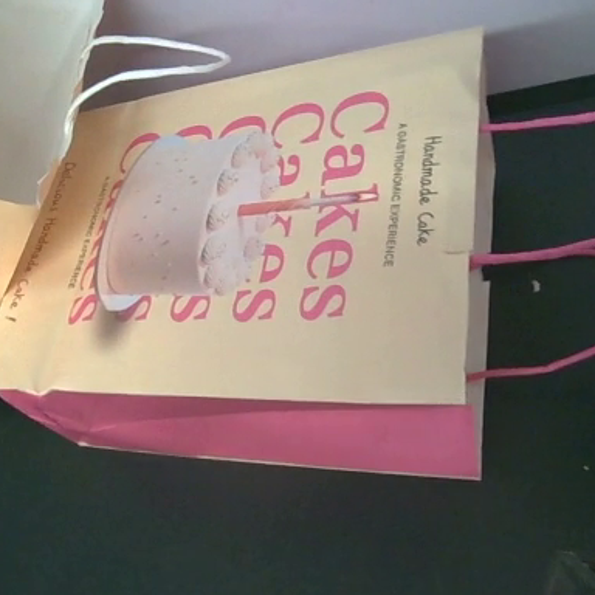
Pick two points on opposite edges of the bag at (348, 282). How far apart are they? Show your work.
Actual span: about 23.1 cm
Edges: (332, 468), (369, 52)
Span in the image = sqrt((369 - 332)^2 + (468 - 52)^2) = 418 px
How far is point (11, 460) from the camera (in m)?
0.459
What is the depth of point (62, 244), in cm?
37.0
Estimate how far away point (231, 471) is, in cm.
38.2
